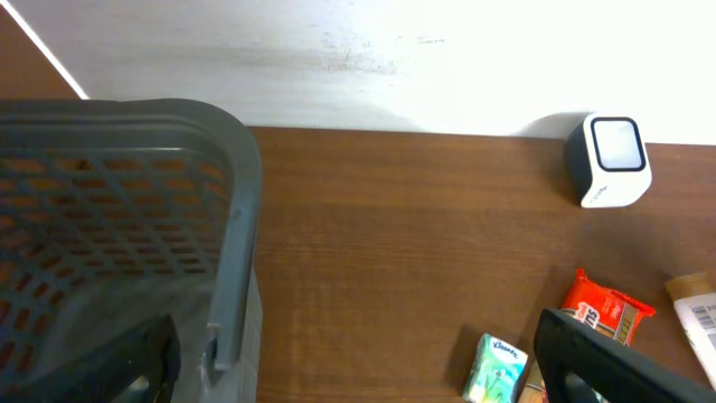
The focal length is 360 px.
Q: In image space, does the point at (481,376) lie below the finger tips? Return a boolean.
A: true
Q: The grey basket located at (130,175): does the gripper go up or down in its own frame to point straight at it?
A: down
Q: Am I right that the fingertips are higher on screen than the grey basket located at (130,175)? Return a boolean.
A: false
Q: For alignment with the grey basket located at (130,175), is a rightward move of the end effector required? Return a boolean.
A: false
